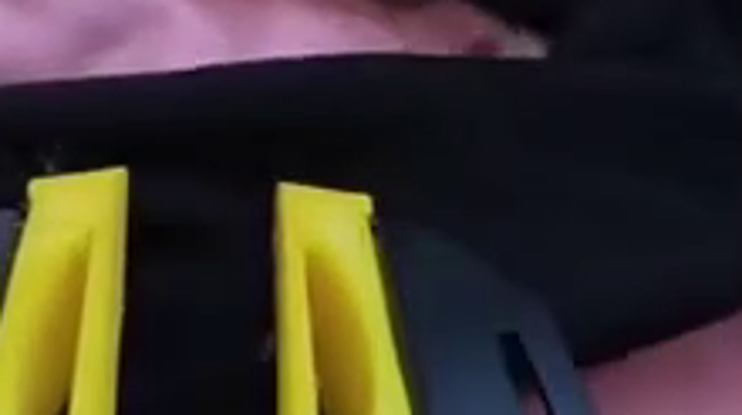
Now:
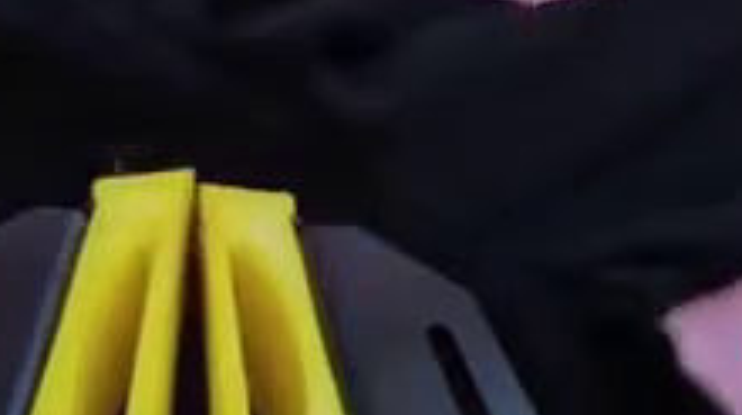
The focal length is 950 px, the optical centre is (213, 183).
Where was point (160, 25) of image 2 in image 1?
out of view
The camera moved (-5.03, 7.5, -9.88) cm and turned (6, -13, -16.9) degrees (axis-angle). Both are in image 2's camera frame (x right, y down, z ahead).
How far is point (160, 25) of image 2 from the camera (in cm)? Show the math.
In image 1: out of view, so can't triangulate
Depth by eye ≈ 32.5 cm
